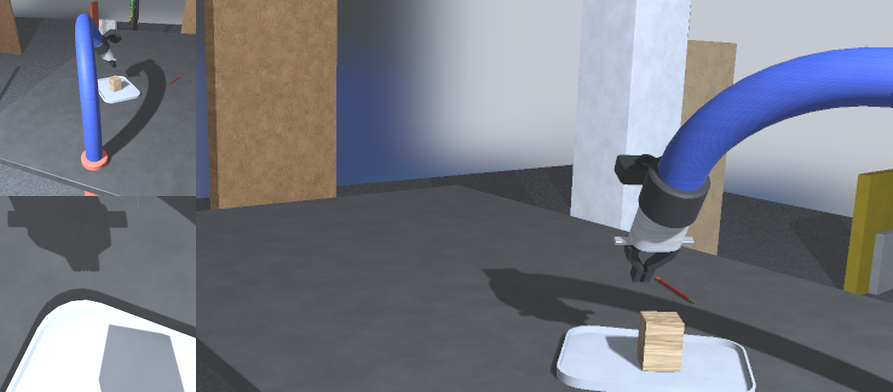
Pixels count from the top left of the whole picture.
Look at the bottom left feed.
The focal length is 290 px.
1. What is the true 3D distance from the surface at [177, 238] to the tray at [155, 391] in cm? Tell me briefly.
Estimated: 14.7 centimetres.
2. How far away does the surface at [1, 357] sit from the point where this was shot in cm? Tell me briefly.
24.8 centimetres.
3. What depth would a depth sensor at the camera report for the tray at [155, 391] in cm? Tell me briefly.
22.9 centimetres from the camera.
